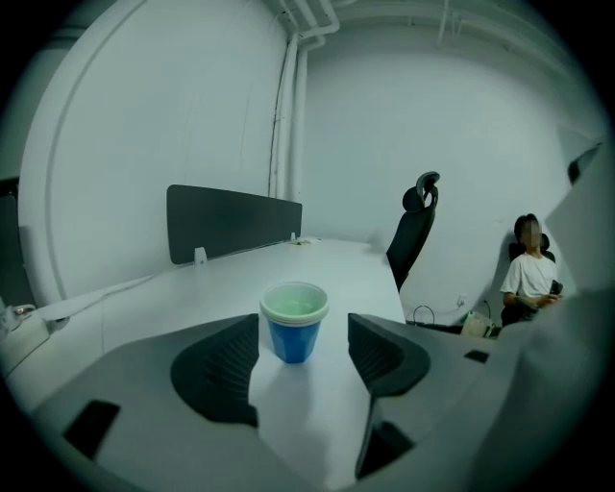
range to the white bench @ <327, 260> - 22.1 in
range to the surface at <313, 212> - 44.7 in
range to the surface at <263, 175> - 31.4 in
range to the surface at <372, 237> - 40.2 in
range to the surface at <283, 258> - 22.3 in
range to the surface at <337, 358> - 6.0 in
